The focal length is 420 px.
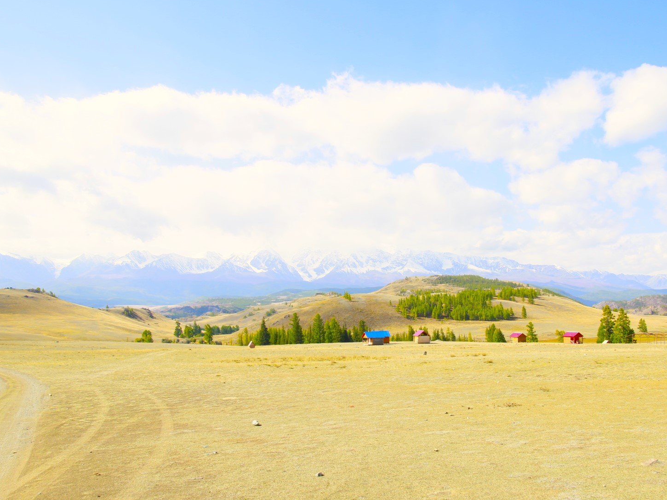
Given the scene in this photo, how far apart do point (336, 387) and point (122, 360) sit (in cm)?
3788

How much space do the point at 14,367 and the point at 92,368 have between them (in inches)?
351

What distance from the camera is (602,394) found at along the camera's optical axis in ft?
64.8

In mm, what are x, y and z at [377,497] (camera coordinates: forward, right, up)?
(8406, 914, -5034)

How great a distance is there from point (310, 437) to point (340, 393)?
9.96 m

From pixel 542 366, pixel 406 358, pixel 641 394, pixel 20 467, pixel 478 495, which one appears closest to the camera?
pixel 478 495

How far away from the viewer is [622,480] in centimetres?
844

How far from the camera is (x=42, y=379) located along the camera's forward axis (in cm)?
3307

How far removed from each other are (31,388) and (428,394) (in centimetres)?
2506

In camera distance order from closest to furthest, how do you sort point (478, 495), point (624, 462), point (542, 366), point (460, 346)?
1. point (478, 495)
2. point (624, 462)
3. point (542, 366)
4. point (460, 346)

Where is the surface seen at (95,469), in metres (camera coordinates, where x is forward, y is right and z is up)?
(11.28, -6.10, -5.73)

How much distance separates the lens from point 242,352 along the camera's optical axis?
219 feet

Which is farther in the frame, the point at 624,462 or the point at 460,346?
the point at 460,346

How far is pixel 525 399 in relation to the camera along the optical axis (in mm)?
19663

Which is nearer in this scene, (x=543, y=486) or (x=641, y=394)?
(x=543, y=486)

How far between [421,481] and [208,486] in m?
4.76

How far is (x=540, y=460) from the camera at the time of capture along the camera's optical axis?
1017 centimetres

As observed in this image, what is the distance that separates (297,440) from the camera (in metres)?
13.7

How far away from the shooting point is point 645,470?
8.91 m

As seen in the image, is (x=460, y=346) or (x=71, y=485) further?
(x=460, y=346)

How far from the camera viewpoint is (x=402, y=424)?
15.4m

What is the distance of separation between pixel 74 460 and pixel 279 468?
19.9 ft

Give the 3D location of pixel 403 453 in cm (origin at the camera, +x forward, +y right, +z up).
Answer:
(1161, 200, -572)
